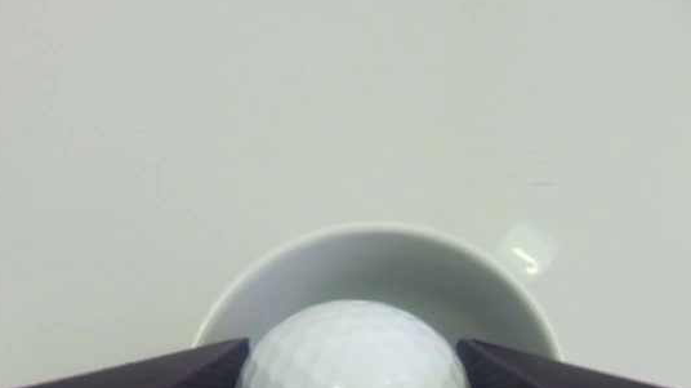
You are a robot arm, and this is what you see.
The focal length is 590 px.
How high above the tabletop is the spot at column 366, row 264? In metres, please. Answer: 0.091
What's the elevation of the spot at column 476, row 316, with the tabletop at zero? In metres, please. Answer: 0.088
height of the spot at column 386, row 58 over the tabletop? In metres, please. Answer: 0.000
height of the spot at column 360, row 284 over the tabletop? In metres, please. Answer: 0.086
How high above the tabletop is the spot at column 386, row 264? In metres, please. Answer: 0.090
